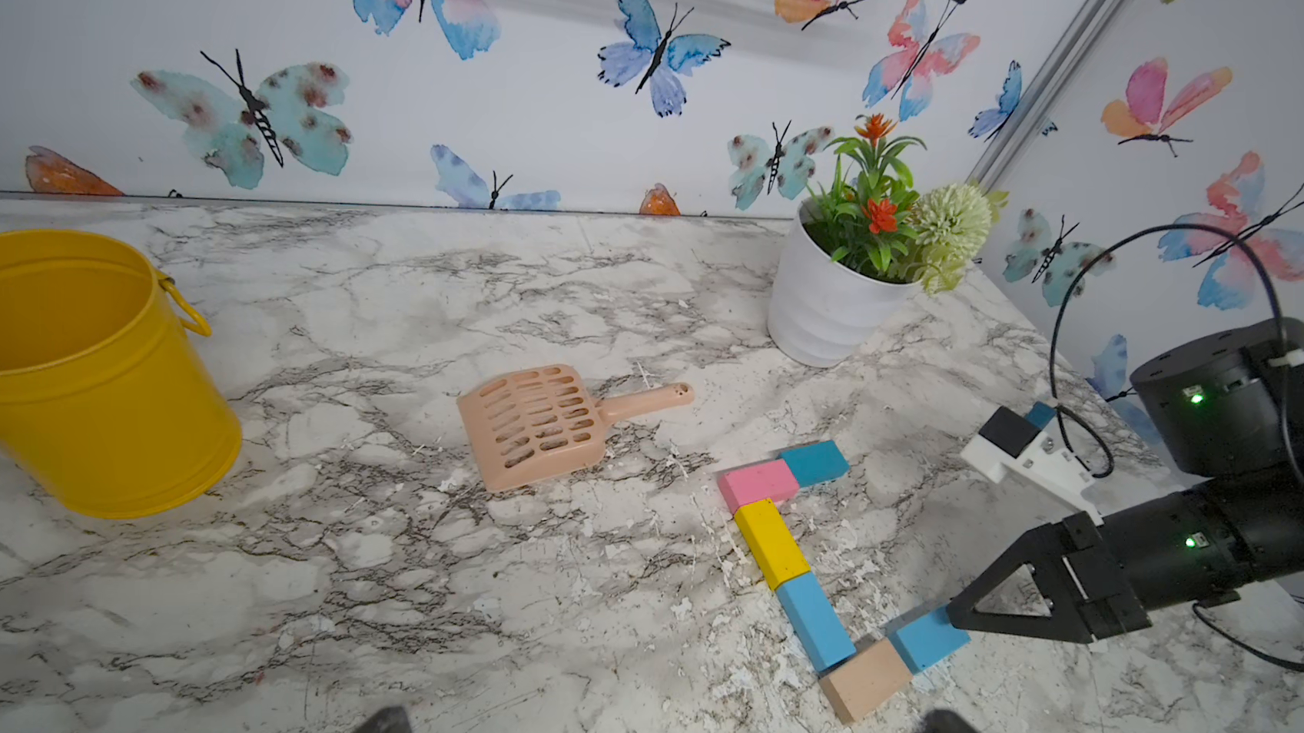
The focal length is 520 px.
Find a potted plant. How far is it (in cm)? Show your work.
Location: (881, 243)
Opposite edges: (798, 212), (927, 291)
Span in pixels = sqrt((927 - 798)^2 + (291 - 212)^2) = 151 px
Real span ≈ 13.3 cm
Distance = focal length * real span / span in pixels = 520 * 13.3 / 151 = 45.8 cm
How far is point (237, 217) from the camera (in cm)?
44.7
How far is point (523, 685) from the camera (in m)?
0.295
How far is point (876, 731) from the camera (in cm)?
32.9
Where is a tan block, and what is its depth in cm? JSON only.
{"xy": [871, 674], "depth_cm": 33.3}
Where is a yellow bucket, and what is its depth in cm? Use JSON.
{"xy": [47, 297], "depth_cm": 27.4}
